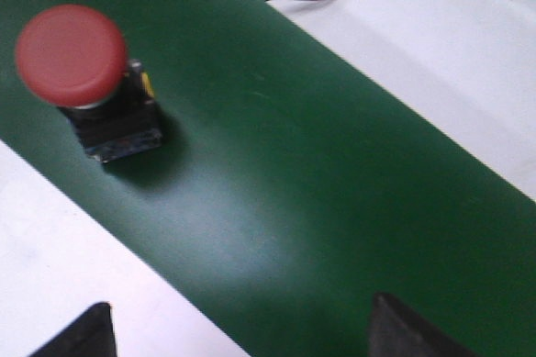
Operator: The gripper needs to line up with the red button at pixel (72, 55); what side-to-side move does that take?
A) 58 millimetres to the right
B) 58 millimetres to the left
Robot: B)
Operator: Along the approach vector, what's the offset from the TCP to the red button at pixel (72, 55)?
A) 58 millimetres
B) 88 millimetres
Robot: A)
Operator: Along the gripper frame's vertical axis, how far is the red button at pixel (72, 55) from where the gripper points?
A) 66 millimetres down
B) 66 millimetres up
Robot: B)
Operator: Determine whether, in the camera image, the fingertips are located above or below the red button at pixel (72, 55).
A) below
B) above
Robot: A)
